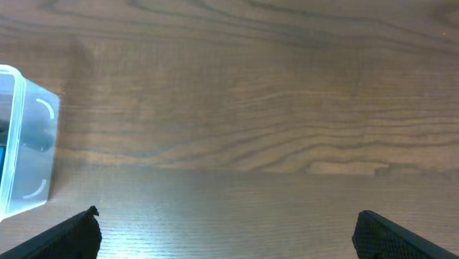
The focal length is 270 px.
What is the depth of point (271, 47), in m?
0.415
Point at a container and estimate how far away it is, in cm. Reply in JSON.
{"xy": [2, 96], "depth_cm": 39.3}
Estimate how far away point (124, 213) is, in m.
0.385
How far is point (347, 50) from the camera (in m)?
0.416
